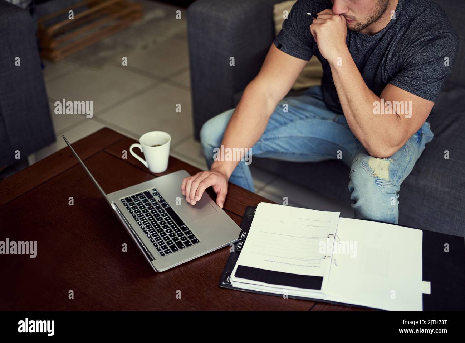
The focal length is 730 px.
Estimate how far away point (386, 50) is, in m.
1.680
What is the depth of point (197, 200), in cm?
153.2
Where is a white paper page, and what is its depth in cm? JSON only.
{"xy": [288, 240], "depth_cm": 140.0}
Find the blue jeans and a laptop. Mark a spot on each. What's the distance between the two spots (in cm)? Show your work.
Blue jeans: pixel (323, 146), depth ≈ 189.2 cm
Laptop: pixel (170, 219), depth ≈ 148.4 cm
Difference across the image ≈ 39.6 cm
Depth difference = 189.2 - 148.4 = 40.8 cm
Distance = √(difference across the image² + depth difference²) = √(39.6² + 40.8²) = 56.9 cm
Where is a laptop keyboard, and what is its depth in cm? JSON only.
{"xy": [159, 222], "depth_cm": 147.5}
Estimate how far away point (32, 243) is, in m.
1.442
